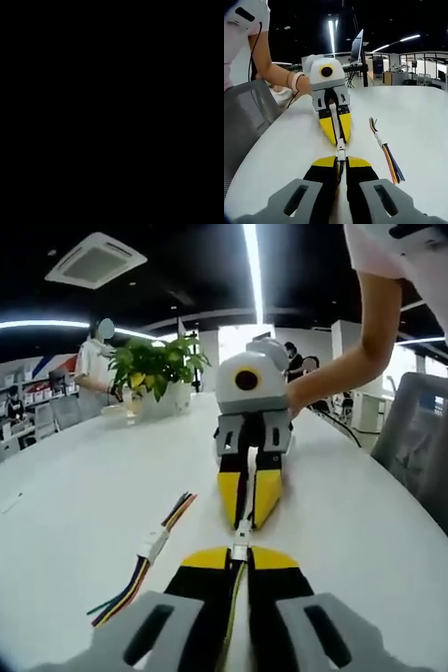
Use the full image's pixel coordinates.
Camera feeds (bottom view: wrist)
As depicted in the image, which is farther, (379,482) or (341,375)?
(341,375)

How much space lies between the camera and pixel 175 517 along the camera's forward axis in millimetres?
169

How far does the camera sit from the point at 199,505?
0.193 meters

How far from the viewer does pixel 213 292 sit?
10.828 ft

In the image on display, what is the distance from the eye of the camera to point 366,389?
3518mm

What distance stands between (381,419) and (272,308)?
368.3 centimetres

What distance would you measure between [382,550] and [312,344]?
6059 millimetres

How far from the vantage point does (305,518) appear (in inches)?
6.23

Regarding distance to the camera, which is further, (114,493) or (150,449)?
(150,449)

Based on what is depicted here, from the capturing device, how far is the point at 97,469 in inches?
11.52

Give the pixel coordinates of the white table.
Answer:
[58,505]

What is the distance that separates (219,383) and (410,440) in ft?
0.893

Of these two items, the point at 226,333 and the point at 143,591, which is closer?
the point at 143,591

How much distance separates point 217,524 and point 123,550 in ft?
0.286

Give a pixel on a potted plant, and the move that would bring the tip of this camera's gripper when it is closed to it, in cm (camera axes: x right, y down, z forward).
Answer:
[154, 369], offset (-24.9, -31.8, 48.1)

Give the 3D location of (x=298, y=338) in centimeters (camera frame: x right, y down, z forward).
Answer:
(206.8, -319.4, 480.1)

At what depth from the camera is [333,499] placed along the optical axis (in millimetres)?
178

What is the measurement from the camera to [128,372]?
599mm

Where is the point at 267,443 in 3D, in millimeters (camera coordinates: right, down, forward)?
(42, -4, 187)
